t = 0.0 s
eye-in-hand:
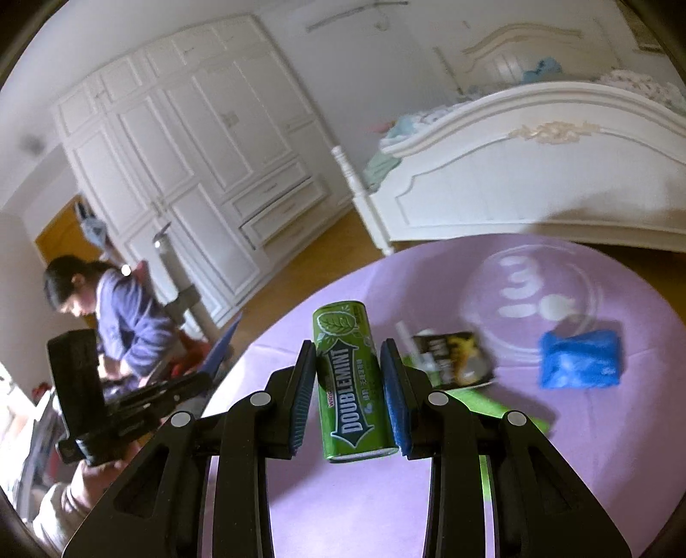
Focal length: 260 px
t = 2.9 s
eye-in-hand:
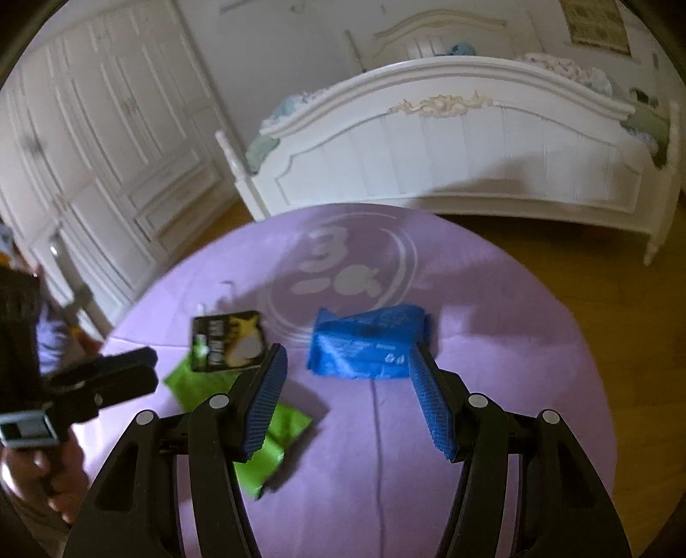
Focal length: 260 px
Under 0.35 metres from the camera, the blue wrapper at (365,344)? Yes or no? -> yes
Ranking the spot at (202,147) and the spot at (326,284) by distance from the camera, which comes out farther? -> the spot at (202,147)
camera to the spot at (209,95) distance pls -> approx. 1.85 metres
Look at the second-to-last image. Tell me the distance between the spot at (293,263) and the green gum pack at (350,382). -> approx. 2.23 metres
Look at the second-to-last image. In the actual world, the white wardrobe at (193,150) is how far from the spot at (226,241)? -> approx. 0.81 metres
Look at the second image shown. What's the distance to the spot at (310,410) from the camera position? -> approx. 0.15 metres
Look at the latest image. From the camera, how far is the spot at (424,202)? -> approx. 0.95 metres
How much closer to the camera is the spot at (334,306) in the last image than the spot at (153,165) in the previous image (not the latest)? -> 1.26 metres
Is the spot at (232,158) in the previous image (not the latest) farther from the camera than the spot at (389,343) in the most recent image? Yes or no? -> yes
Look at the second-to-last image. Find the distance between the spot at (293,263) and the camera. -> approx. 2.28 metres
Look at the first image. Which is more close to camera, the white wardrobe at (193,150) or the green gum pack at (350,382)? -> the green gum pack
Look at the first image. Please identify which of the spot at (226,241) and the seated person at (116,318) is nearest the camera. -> the seated person at (116,318)
